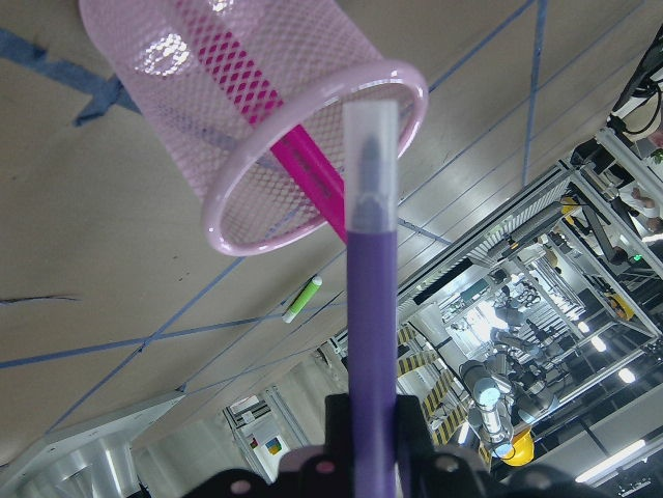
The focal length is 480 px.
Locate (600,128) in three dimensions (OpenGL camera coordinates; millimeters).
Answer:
(684, 316, -1233)

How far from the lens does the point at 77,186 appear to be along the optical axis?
9.64 inches

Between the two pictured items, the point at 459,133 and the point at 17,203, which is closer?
the point at 17,203

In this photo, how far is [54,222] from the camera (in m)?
0.258

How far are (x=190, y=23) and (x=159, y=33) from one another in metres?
0.012

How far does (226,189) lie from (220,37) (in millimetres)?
42

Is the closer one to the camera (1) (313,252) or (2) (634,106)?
(1) (313,252)

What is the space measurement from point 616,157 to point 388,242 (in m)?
1.357

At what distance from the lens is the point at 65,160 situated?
0.744ft

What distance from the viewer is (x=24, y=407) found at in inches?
17.48

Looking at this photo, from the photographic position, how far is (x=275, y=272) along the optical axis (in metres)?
0.569

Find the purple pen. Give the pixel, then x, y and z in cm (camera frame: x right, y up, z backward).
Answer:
[371,332], at (1.0, -2.2, -13.2)

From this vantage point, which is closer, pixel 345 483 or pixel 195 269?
pixel 345 483

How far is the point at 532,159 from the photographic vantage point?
101.0cm

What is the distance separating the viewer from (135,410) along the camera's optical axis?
2.206ft

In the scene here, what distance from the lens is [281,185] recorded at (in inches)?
8.12

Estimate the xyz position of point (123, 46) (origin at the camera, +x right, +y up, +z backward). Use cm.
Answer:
(-6.8, 6.6, -15.4)

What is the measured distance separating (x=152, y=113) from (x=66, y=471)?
2.109 feet
